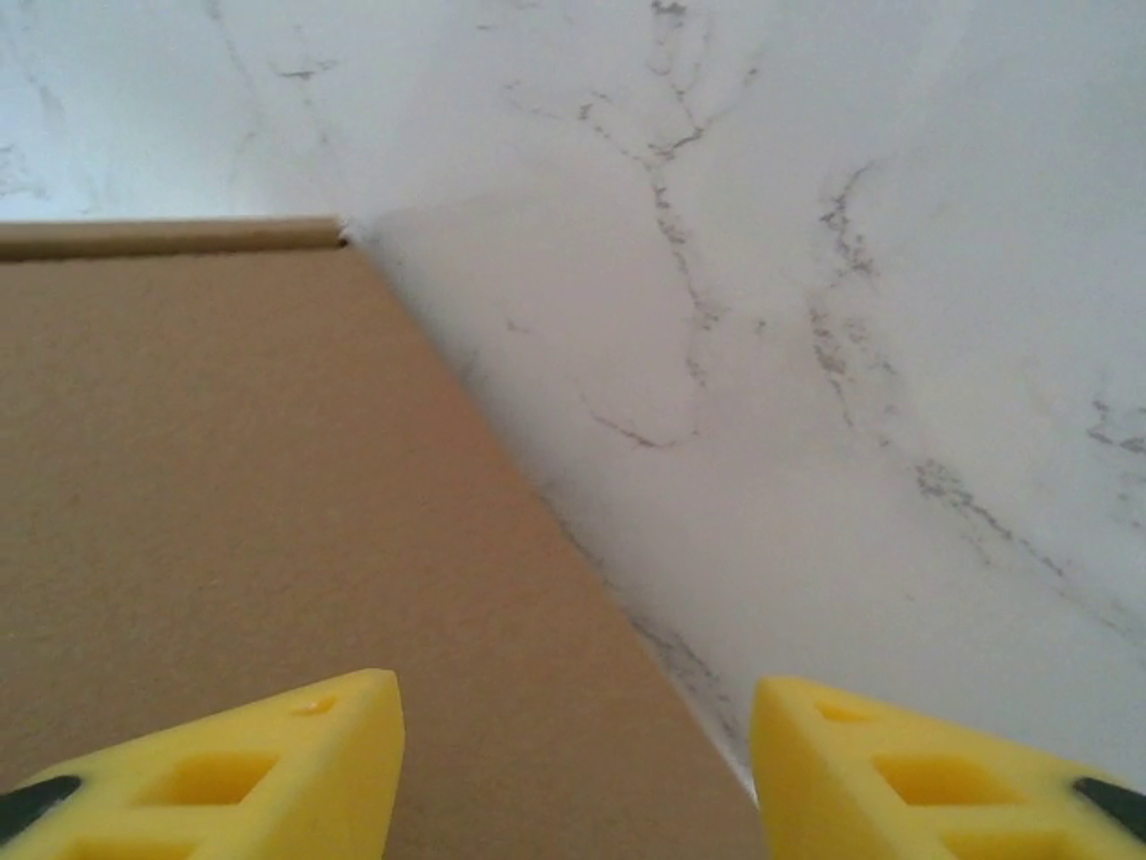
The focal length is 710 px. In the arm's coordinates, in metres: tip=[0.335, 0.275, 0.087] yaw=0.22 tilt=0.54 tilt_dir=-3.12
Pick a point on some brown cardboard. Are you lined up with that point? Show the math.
Brown cardboard: pixel (260, 497)
Where the gripper would land: (754, 504)
Gap right in the image ≈ -0.072 m
Gap up in the image ≈ 0.012 m
Image right, in the arm's axes = (cos(yaw), sin(yaw)) = (cos(0.22), sin(0.22)) = (0.976, 0.218)
Image up, in the arm's axes = (-sin(yaw), cos(yaw)) = (-0.218, 0.976)
Move = gap right × image right + gap up × image up = -0.072 × (0.976, 0.218) + 0.012 × (-0.218, 0.976) = (-0.073, -0.004) m
Goal = tip + move = (0.335, 0.275) + (-0.073, -0.004) = (0.262, 0.271) m
Length of the move = √((-0.073)² + (-0.004)²) = 0.073 m
Lined up (within 0.02 m)? 0.073 ≥ 0.02, so no
